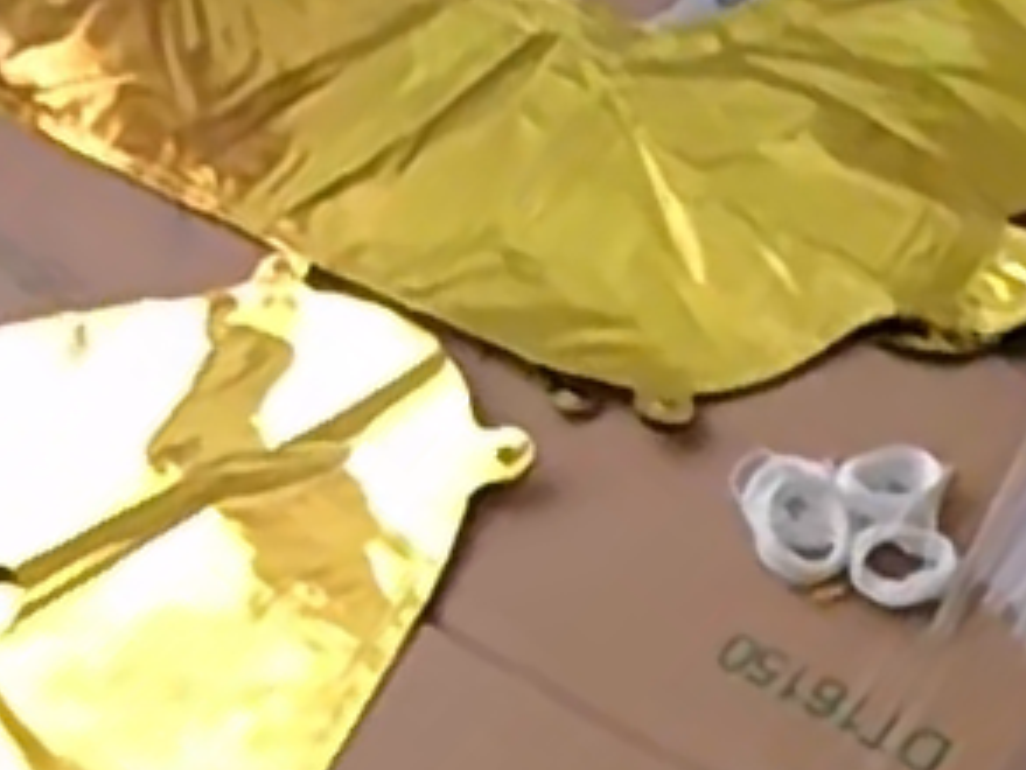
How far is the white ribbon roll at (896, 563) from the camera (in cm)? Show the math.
Edge pixels: (847, 566), (957, 566)
Physical size ≈ 2.8 cm
Apparent size = 957 - 847 = 110 px
Focal length ≈ 2010 px
Distance = focal length · physical size / apparent size = 2010 · 2.8 / 110 = 51.2 cm
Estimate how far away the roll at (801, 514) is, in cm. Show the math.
Edge pixels: (794, 456), (794, 588)
Physical size ≈ 3.4 cm
Apparent size = 588 - 456 = 132 px
Distance = focal length · physical size / apparent size = 2010 · 3.4 / 132 = 51.8 cm
